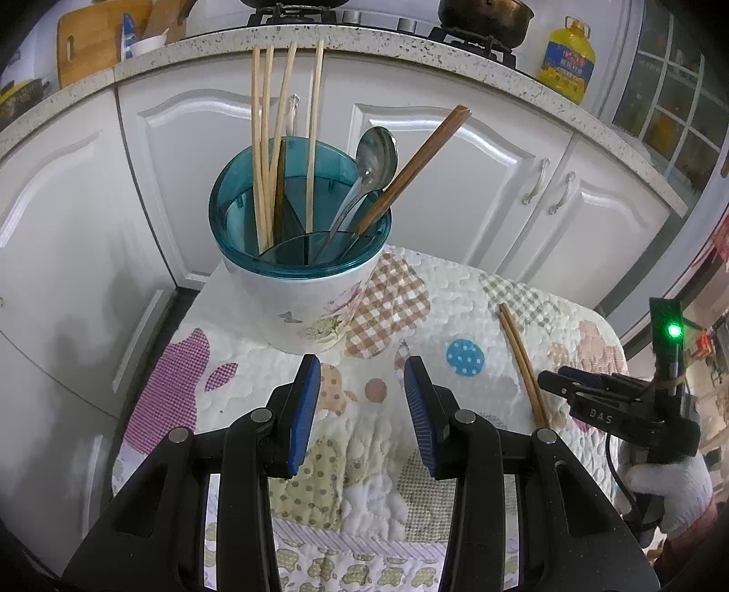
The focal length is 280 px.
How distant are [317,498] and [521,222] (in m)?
0.577

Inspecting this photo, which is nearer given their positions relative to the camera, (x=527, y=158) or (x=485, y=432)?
(x=485, y=432)

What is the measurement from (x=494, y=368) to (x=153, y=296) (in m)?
0.840

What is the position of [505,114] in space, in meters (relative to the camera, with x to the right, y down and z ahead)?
(0.233, -0.295, 0.334)

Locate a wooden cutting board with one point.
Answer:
(91, 36)

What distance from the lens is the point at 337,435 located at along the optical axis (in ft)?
0.645

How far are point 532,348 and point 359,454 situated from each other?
22.3cm

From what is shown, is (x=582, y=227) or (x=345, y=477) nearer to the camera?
(x=345, y=477)

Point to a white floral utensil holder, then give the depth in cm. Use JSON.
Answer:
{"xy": [291, 296], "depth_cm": 15.6}

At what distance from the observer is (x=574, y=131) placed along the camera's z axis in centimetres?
31.9

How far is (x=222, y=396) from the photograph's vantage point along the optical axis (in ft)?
0.655

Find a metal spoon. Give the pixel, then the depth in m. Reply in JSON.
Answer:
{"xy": [374, 159], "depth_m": 0.157}

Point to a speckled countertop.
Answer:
[387, 41]

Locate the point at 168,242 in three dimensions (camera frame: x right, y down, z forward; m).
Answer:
(-0.524, -0.151, 0.627)

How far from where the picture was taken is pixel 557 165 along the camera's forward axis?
15.03 inches

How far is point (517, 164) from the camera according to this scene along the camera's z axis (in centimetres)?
40.3

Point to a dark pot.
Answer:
[487,17]

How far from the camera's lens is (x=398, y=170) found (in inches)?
17.54

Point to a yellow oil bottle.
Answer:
(567, 59)

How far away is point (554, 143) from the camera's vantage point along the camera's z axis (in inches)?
13.77

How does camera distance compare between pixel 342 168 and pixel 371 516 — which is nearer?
pixel 371 516

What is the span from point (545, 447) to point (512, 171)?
0.499 meters

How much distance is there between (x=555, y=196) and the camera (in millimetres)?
432
